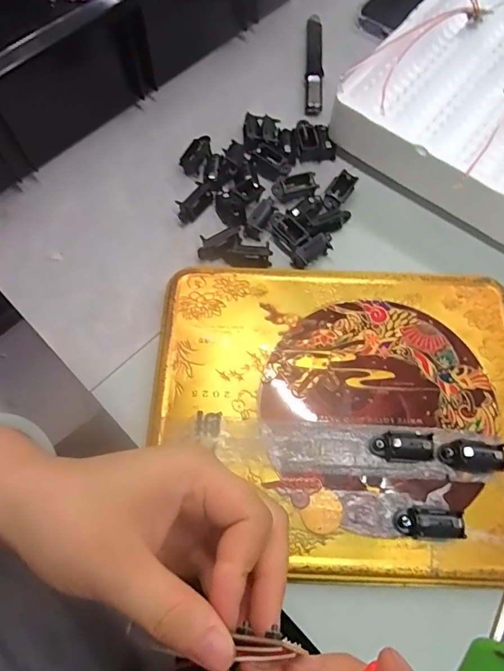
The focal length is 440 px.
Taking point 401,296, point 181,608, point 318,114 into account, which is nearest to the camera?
point 181,608

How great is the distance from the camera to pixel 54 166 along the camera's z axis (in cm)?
37.2

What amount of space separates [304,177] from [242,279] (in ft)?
0.33

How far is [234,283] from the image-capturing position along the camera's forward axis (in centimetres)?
31.2

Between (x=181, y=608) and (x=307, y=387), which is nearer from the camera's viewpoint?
(x=181, y=608)

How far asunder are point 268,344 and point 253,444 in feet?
0.21

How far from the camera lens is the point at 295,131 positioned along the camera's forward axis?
367 millimetres

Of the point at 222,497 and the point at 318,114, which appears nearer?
the point at 222,497

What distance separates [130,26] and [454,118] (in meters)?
0.26

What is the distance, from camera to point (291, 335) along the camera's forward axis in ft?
0.96

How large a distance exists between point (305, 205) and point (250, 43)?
0.21 meters

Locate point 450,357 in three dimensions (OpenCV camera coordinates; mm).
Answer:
(129, 14, 288)

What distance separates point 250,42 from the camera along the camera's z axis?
42.7cm

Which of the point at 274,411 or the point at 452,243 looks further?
the point at 452,243

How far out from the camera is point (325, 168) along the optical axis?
14.69 inches

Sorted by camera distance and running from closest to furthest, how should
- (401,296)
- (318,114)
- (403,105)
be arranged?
(401,296)
(403,105)
(318,114)

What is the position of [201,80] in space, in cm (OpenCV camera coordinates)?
(-4.6, -23.5, 40.8)

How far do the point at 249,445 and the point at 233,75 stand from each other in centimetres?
33.6

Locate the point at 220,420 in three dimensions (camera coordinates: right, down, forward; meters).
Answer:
(-0.020, 0.052, 0.272)

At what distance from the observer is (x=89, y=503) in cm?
15.9

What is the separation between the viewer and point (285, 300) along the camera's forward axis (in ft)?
1.00

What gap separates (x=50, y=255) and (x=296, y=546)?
26.7 centimetres

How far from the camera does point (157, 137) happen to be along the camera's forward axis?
379 mm
